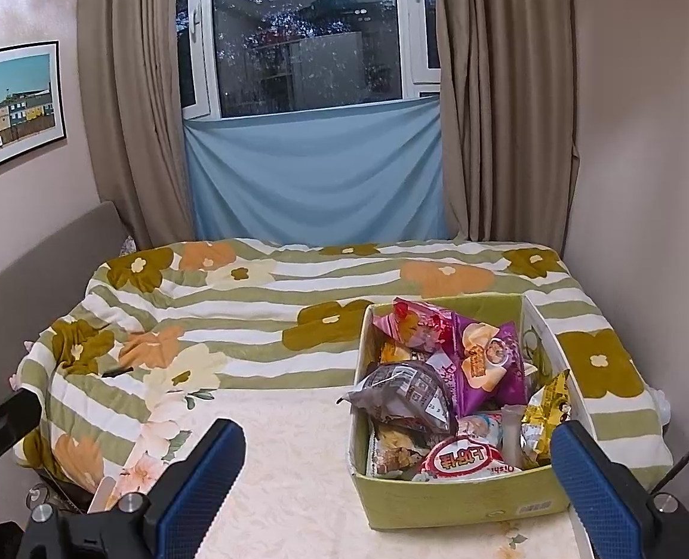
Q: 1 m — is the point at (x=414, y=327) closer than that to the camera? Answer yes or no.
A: Yes.
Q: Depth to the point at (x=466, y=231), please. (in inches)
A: 54.9 in.
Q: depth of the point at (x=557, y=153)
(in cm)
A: 122.4 cm.
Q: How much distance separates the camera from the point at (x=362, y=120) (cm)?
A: 138.3 cm.
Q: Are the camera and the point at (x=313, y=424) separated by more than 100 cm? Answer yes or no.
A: No.
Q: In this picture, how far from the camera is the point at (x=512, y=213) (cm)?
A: 142.1 cm.
